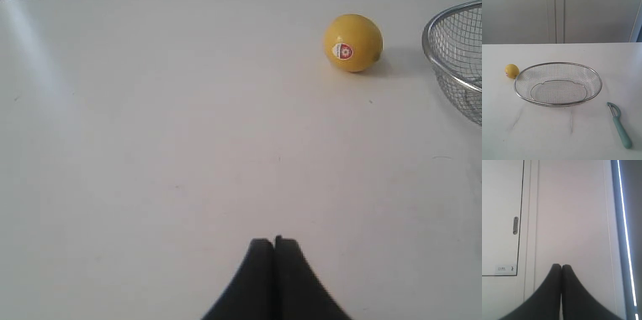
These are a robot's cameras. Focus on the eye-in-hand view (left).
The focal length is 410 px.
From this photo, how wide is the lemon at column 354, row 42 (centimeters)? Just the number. 5.8
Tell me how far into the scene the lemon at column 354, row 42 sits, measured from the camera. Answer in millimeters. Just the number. 413
